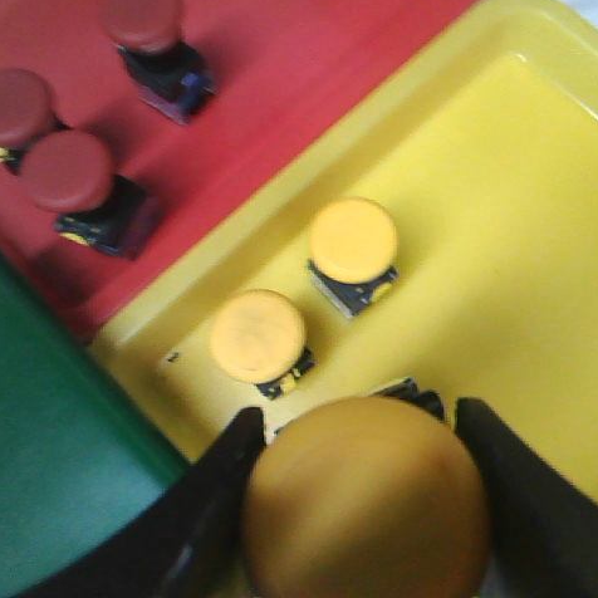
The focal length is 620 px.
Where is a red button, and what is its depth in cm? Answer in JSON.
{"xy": [67, 170], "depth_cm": 26.4}
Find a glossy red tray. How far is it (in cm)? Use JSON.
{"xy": [293, 58], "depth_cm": 36.7}
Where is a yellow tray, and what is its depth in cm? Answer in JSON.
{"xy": [576, 211], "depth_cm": 34.3}
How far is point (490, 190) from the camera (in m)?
0.35
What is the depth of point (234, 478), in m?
0.09
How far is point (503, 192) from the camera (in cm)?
34.6
